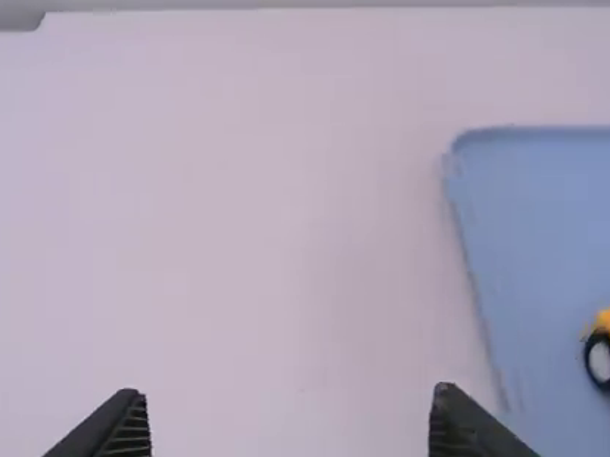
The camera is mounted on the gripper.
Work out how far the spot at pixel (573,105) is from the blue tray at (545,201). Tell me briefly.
approx 10.9cm
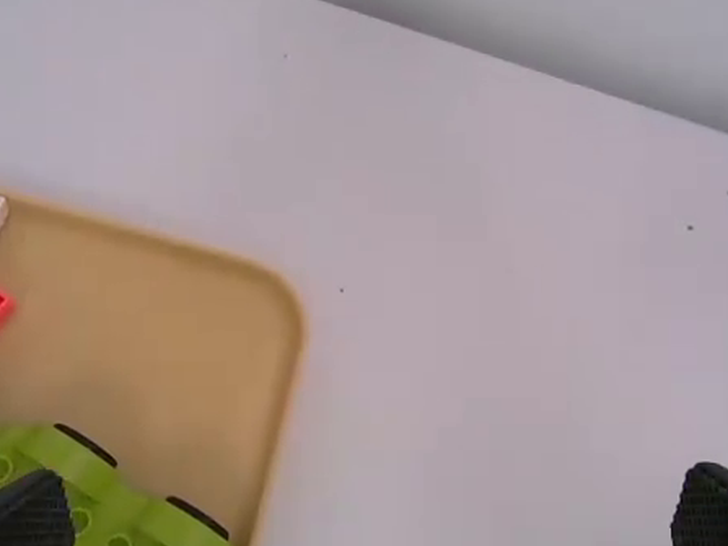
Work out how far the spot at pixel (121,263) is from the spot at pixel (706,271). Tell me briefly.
approx 31.1cm
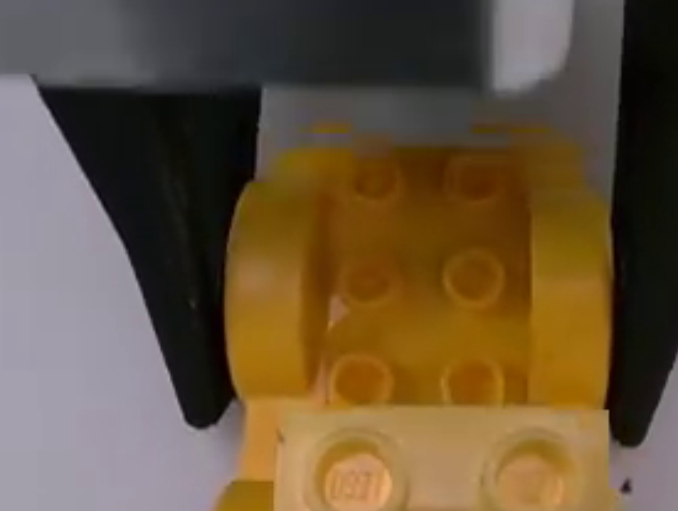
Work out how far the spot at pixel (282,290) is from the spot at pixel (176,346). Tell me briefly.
approx 2.0cm
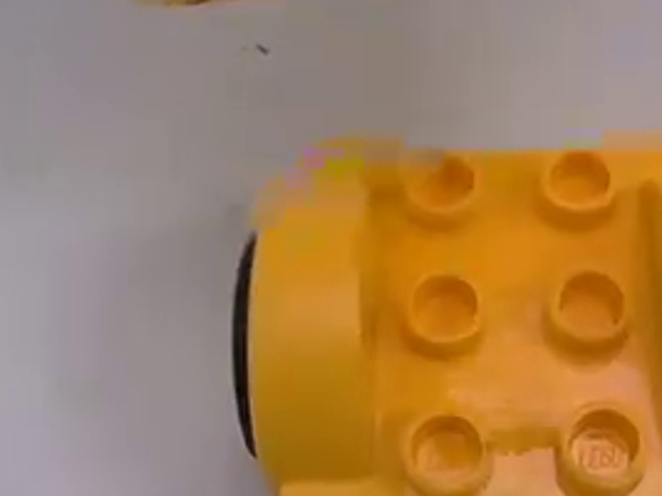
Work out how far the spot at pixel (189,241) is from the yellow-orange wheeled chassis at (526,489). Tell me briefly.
approx 6.5cm
